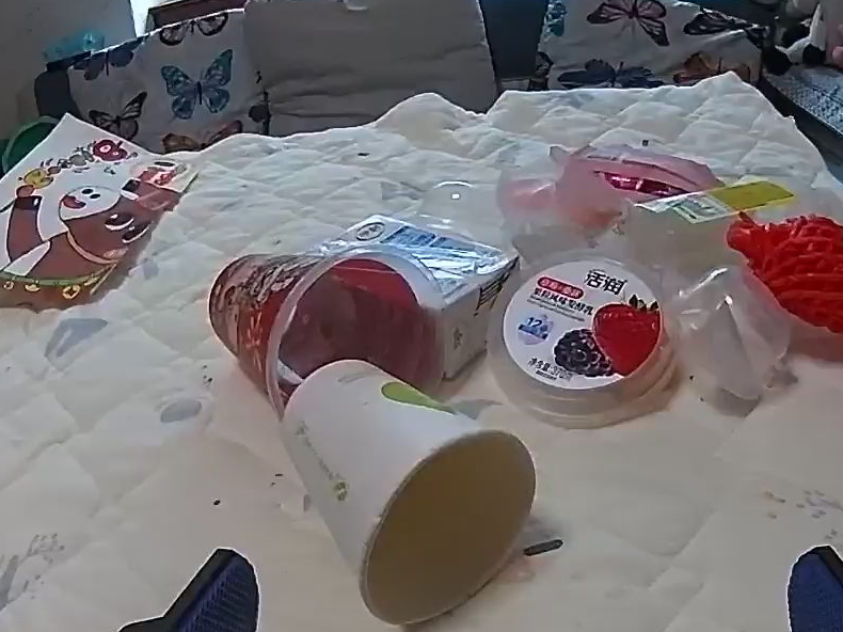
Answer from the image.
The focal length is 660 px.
Taking the top-left corner as the origin, which would have the maximum y pixel coordinate, the paper cup seen at x=420, y=493 or the red plastic cup seen at x=290, y=315?
Answer:
The paper cup.
Seen from the reverse side of a transparent slide of this photo, which side of the paper cup seen at x=420, y=493 is the red plastic cup seen at x=290, y=315 on: left or right?
Answer:
Right.
If the arm picks up the paper cup seen at x=420, y=493 and sets it down on the red plastic cup seen at x=290, y=315, is its sideways motion in the image rightward?
Answer:
No.
If this photo were turned upside down, which would then appear higher in it: the paper cup seen at x=420, y=493 or the red plastic cup seen at x=290, y=315?
Answer:
The paper cup.
